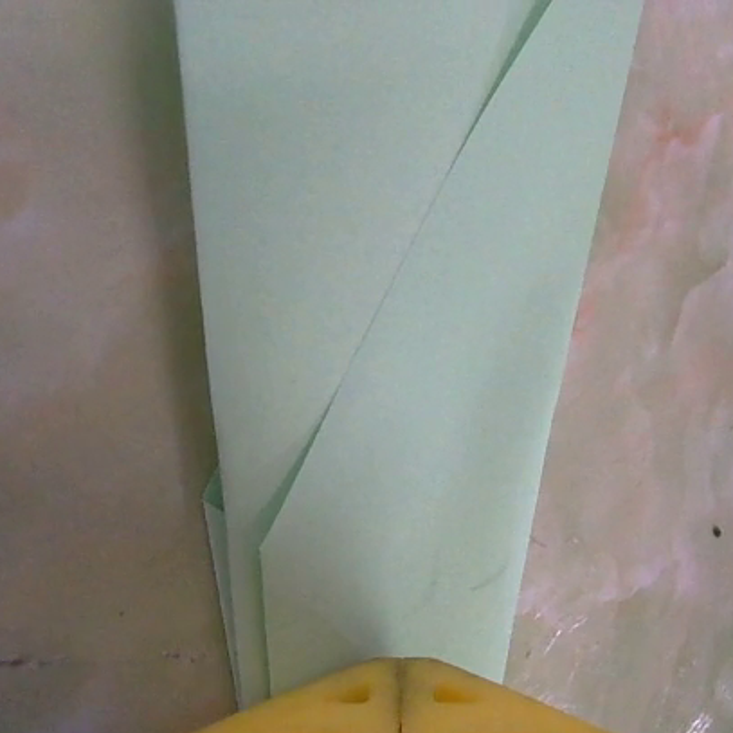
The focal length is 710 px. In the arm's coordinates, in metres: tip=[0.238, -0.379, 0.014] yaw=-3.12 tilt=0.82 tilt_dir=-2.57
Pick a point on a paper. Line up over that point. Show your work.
Paper: pixel (330, 112)
Going straight down, the gripper lands at: (400, 652)
Offset right in the image ≈ -0.015 m
Offset up in the image ≈ 0.066 m
Image right, in the arm's axes = (cos(yaw), sin(yaw)) = (cos(-3.12), sin(-3.12)) = (-1.000, -0.022)
Image up, in the arm's axes = (-sin(yaw), cos(yaw)) = (0.022, -1.000)
Move = offset right × image right + offset up × image up = -0.015 × (-1.000, -0.022) + 0.066 × (0.022, -1.000) = (0.016, -0.066) m
New position = tip + move = (0.238, -0.379) + (0.016, -0.066) = (0.254, -0.445) m
Distance to move = √(0.016² + (-0.066)²) = 0.068 m
Lined up before moving (within 0.02 m)? 0.068 ≥ 0.02, so no
